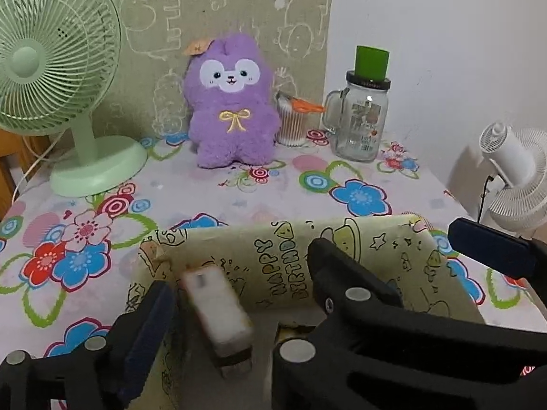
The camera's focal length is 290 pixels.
The purple plush bunny at (231, 106) — how wide is it in reality? Use centimeters. Leave out the unit. -> 13.3
Which is the far one, the purple plush bunny at (231, 106) or the cream box at (367, 254)? -> purple plush bunny
Say how far the cream box at (367, 254) is from the purple plush bunny at (231, 106). Use centimeters. Leave out the unit. -> 28.9
